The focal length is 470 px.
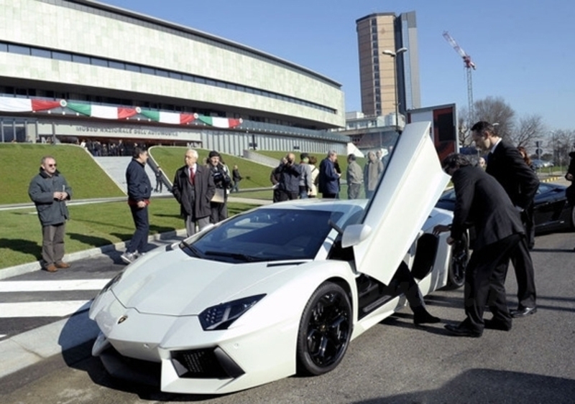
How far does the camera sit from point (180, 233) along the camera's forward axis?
35.3 ft

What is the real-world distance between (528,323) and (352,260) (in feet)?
6.21

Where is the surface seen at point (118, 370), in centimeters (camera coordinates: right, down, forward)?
(-114, 113, 314)

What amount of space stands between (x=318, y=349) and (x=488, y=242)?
176 cm

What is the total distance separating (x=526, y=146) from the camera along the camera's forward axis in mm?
70750

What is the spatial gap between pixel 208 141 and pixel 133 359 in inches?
2330

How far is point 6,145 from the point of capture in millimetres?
35156

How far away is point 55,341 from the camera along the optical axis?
13.8ft

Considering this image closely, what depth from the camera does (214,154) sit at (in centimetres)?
893

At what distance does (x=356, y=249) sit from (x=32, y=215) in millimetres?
13648

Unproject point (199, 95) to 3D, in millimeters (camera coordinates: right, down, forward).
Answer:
(-11317, -13673, 60156)

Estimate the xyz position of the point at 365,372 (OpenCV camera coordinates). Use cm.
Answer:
(56, 123, 336)

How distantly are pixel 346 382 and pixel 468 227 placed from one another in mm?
1868

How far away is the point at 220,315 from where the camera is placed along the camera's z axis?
2.97 metres

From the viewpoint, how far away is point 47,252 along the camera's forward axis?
7113 mm

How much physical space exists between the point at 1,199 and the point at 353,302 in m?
25.6

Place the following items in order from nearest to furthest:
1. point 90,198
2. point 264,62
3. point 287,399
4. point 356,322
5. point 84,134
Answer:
point 287,399, point 356,322, point 90,198, point 84,134, point 264,62

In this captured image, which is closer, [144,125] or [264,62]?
[144,125]

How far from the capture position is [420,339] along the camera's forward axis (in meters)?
4.00

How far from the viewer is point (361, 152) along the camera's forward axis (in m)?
10.5

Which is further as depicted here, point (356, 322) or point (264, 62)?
point (264, 62)

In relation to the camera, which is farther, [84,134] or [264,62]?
[264,62]

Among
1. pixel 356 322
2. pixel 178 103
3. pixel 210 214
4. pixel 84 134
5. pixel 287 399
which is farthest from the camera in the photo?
pixel 178 103
